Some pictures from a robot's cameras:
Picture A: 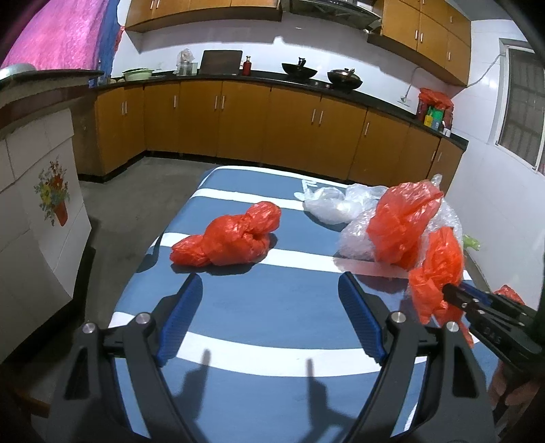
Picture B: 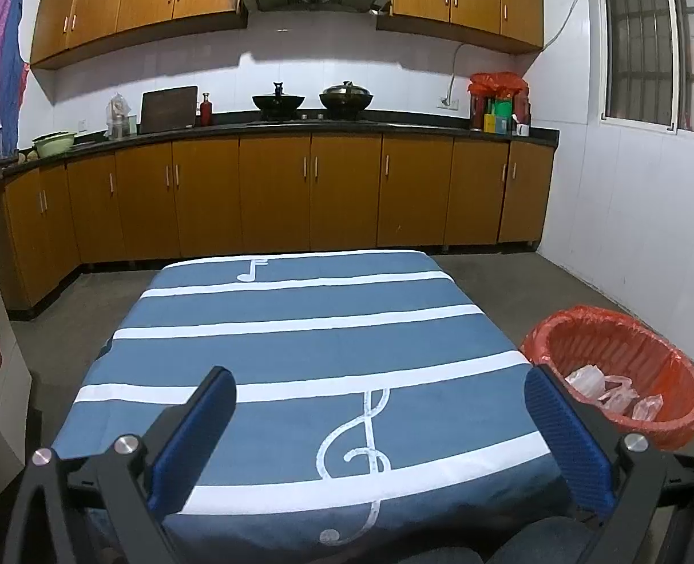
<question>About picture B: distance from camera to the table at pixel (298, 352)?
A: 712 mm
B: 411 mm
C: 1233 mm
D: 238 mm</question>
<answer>B</answer>
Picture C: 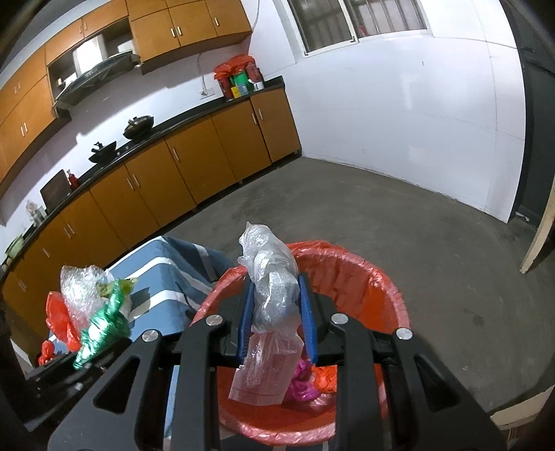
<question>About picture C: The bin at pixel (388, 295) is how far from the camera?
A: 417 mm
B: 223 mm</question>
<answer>B</answer>
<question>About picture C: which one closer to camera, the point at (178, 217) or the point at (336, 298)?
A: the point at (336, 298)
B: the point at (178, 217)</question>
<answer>A</answer>
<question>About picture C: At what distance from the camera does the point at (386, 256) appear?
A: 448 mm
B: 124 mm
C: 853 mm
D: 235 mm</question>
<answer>C</answer>
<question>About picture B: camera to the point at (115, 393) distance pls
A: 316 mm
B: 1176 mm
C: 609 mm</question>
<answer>A</answer>
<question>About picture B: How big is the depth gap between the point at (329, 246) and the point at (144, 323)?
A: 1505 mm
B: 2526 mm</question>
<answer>A</answer>
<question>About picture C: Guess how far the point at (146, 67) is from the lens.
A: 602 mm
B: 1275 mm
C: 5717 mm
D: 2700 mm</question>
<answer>B</answer>
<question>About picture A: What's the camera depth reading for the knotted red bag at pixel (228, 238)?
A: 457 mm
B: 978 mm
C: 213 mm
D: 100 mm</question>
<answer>C</answer>
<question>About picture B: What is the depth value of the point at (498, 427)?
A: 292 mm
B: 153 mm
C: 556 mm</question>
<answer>A</answer>
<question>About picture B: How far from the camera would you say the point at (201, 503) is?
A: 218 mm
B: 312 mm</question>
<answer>A</answer>
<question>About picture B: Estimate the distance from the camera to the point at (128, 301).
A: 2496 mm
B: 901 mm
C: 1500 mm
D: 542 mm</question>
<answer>C</answer>
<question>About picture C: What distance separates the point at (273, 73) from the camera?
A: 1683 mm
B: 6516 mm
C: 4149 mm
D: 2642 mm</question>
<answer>A</answer>
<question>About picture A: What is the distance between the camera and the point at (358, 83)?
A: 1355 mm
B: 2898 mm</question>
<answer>A</answer>
